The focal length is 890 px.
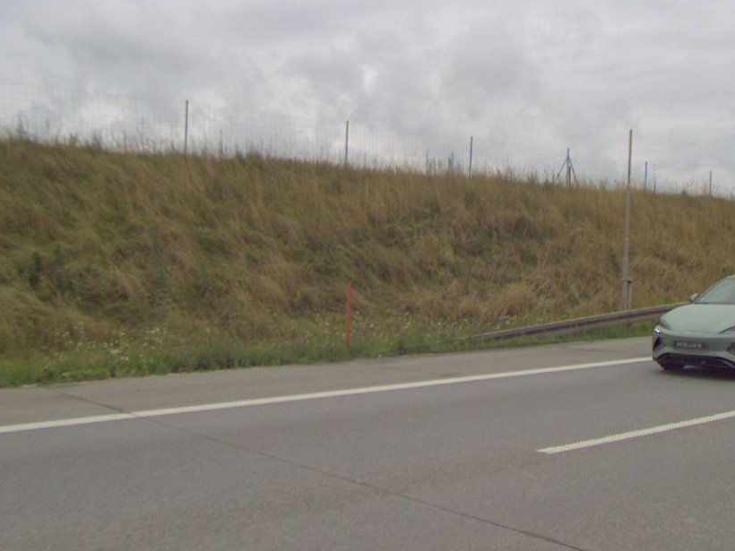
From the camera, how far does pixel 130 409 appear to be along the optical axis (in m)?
9.36

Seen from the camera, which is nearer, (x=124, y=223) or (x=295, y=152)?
(x=124, y=223)

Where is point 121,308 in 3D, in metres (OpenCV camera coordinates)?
(-4.63, 0.60, 16.85)

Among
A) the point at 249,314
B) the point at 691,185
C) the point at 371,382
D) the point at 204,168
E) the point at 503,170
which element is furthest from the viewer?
the point at 691,185

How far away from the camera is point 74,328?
15638 mm

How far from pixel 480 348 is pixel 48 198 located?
9.43 metres

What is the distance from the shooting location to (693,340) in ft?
41.9

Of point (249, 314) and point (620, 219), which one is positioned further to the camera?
point (620, 219)

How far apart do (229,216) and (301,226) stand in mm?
1785

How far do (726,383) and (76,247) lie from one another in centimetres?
1220

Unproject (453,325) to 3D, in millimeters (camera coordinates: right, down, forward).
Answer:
(1993, 1117, 20481)

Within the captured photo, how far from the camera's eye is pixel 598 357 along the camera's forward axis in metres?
15.0

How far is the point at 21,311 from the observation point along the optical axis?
15358 millimetres

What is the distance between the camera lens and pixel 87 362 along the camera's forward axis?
13252 mm

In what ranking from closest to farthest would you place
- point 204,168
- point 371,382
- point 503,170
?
point 371,382, point 204,168, point 503,170

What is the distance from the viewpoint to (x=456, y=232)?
24.7 m

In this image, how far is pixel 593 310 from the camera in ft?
69.5

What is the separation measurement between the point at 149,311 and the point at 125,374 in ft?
14.2

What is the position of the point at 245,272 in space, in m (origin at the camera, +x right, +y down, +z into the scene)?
(-2.59, -0.05, 18.96)

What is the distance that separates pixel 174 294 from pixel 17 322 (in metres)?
3.26

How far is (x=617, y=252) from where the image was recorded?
28.6 m

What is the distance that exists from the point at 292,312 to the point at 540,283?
860 cm
